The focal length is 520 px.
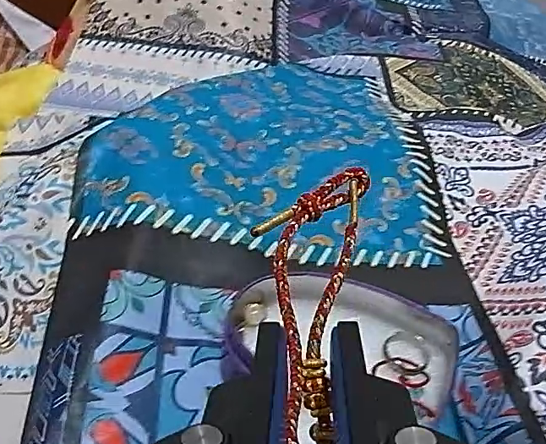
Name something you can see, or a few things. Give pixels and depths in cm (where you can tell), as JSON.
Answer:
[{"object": "red braided cord bracelet", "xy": [311, 256]}, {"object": "white dish", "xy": [387, 313], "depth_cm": 22.8}, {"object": "blue patchwork quilt", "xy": [226, 146], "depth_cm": 32.3}]

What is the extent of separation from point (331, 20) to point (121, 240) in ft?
1.639

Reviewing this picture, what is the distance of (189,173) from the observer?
11.40 inches

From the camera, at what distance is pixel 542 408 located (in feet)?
0.608

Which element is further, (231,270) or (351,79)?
(351,79)

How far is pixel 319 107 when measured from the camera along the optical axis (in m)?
0.404

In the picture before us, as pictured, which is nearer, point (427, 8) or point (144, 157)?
point (144, 157)

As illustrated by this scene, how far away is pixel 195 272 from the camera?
0.252m

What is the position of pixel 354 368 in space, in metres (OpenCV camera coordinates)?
(0.017, 0.031, 0.105)

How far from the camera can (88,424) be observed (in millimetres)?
193

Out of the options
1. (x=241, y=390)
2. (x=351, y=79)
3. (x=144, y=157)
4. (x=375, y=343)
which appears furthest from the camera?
(x=351, y=79)

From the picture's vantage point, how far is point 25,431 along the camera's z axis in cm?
19.7

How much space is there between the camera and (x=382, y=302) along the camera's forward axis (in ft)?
0.747

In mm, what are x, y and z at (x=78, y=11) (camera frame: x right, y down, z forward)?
(-261, -274, 614)

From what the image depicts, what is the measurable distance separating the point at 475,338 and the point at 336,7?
1.741 feet

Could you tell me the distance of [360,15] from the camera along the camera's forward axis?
66.0 centimetres

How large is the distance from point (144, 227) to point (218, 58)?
33.2 centimetres

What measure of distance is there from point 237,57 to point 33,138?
247mm
